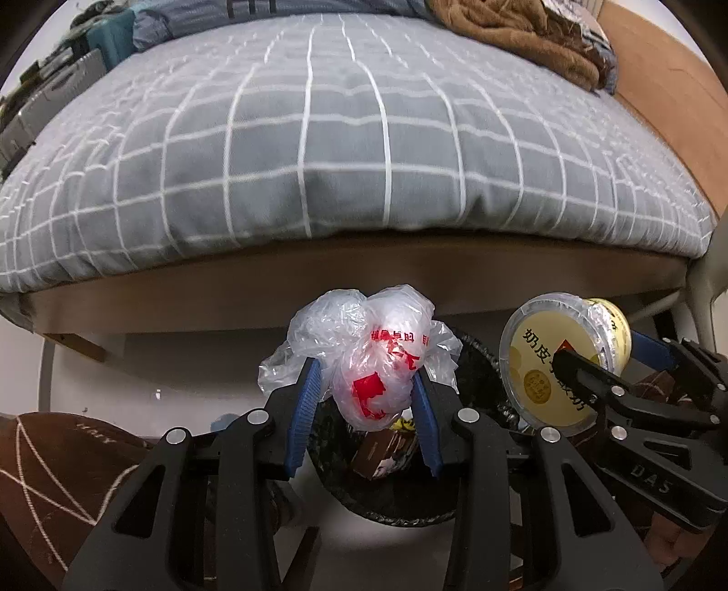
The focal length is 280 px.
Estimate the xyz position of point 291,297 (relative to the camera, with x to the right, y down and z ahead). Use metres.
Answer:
(-0.073, -0.002, 0.287)

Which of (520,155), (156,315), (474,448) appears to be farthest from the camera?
(156,315)

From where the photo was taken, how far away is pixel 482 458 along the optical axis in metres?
0.057

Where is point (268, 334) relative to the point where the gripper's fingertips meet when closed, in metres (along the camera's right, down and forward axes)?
(-0.213, 0.047, 0.486)

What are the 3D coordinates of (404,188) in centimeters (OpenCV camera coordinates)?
(2.4, -6.3, 15.1)

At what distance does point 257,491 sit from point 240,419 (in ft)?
0.086

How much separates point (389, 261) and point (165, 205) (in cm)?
18.7

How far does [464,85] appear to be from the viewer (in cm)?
17.7

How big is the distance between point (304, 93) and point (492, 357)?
377mm

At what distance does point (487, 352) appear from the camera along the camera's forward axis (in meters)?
0.362

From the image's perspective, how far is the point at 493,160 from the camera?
156 mm

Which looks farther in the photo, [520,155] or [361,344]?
[520,155]

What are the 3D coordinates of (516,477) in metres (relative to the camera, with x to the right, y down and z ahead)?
(0.046, 0.053, 0.062)

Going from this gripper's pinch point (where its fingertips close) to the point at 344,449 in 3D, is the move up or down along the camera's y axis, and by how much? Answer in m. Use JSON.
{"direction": "down", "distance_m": 0.180}

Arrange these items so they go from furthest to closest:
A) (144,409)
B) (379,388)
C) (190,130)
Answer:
(144,409)
(190,130)
(379,388)

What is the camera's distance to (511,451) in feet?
0.204

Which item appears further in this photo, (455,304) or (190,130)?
(455,304)

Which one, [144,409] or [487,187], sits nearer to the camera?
[487,187]

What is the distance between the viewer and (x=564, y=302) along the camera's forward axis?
0.123 metres

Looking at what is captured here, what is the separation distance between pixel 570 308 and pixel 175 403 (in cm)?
73.0

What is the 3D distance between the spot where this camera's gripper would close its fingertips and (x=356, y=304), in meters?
0.038

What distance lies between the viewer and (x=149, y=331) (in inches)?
13.59

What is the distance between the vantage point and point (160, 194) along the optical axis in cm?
14.1

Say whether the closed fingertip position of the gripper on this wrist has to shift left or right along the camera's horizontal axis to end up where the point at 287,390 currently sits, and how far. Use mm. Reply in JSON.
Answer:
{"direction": "left", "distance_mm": 24}

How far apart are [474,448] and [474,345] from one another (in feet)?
1.094

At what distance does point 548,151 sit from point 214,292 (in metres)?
0.333

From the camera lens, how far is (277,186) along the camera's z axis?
148 millimetres
